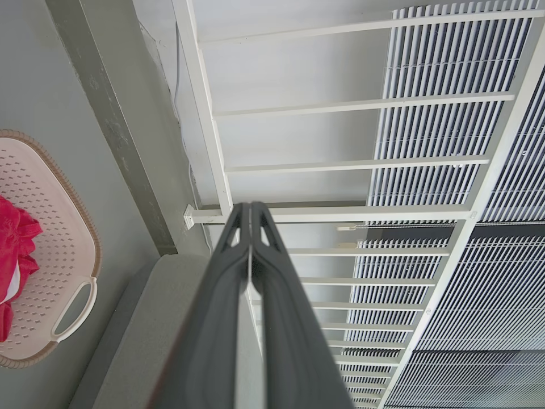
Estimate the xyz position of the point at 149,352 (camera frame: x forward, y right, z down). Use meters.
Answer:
(0.536, -0.249, 0.301)

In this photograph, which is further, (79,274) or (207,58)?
(207,58)

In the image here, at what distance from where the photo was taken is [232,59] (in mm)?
894

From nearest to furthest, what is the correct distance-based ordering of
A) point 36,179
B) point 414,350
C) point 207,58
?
point 36,179 < point 207,58 < point 414,350

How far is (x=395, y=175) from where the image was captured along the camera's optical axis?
93.7 centimetres

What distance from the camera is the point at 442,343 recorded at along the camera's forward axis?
1.535 metres

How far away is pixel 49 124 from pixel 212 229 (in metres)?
0.862

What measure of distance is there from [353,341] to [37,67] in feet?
5.441

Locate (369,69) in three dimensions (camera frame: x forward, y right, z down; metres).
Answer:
(0.916, 0.314, -0.440)

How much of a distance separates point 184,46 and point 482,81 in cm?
77.5

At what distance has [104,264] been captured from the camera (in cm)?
65.6

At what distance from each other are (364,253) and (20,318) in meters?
1.080

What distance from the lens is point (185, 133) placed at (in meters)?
1.027

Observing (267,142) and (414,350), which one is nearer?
(267,142)

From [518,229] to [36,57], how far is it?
5.132ft

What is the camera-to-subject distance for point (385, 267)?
1.223 m

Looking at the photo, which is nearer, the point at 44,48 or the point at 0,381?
the point at 0,381

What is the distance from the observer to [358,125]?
1033mm

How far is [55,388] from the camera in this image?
19.26 inches

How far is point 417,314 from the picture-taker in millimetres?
1314

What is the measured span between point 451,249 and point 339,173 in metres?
0.481

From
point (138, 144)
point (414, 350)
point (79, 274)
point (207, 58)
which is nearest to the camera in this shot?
point (79, 274)

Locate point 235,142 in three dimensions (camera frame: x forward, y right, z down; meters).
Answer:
(1.085, -0.146, -0.249)
